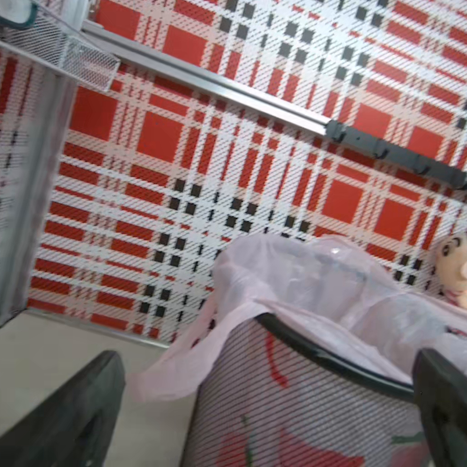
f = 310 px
In gripper-forward terms, how far away is the pink bag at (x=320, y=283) from the tips in centimetres? Round it. Digits only.
24
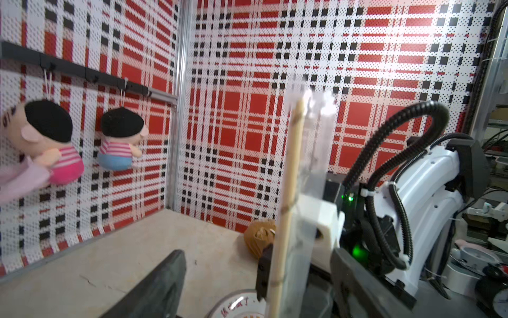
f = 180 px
In gripper-forward terms, how far away is the tan stick from the tips in centimetres? Round it. Digits only.
1
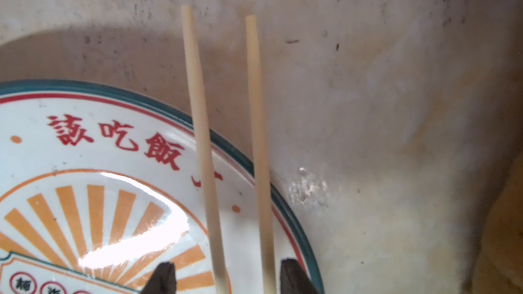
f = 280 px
In gripper-forward terms, how far away is the white sunburst plate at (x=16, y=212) from the tips in centimetres? Round it. Digits only.
3
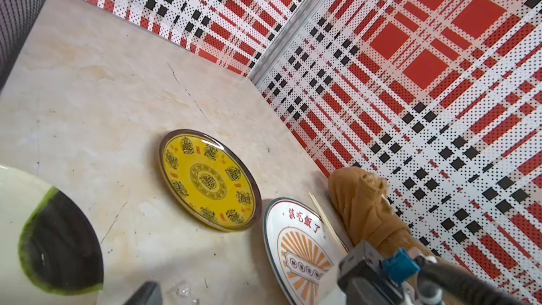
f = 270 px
In gripper-forward terms, how far away is the white sunburst plate at (x=303, y=251) from the tips in centimetres? Round it. Digits only.
21
